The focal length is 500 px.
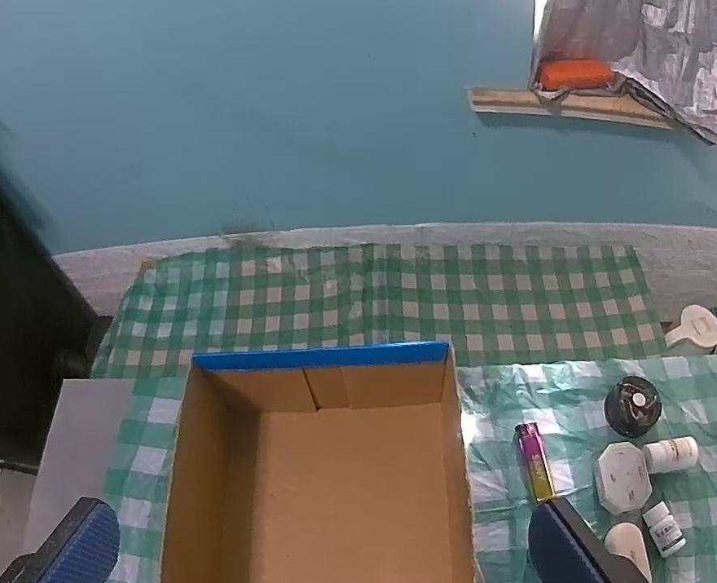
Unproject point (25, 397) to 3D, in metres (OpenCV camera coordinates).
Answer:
(-0.795, 0.233, 0.984)

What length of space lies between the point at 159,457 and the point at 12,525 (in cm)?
110.7

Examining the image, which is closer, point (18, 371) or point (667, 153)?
point (667, 153)

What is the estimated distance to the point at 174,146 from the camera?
881mm

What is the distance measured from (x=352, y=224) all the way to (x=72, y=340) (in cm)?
80.7

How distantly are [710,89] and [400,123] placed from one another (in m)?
0.59

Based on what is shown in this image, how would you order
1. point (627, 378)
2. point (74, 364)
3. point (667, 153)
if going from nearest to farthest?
point (627, 378), point (667, 153), point (74, 364)

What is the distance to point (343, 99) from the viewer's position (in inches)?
31.78

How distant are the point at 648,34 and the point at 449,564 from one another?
2.886ft

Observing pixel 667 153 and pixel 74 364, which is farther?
pixel 74 364

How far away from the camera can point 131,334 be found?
0.99 meters

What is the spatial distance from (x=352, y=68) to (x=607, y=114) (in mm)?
436

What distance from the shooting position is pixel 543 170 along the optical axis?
2.943 ft

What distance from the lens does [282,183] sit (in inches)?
37.69

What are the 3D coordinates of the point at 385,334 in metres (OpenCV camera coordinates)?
(0.050, 0.079, 0.917)

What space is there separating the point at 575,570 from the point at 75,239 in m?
1.25

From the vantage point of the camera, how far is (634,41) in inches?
28.24

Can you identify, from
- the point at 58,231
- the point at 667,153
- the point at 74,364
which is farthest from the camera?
the point at 74,364

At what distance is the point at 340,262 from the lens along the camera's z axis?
3.390 feet

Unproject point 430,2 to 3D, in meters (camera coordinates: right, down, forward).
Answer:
(0.114, -0.439, 0.662)

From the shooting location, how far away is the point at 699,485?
0.39 meters

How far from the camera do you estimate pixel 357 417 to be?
1.574 ft

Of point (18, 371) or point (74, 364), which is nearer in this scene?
point (18, 371)
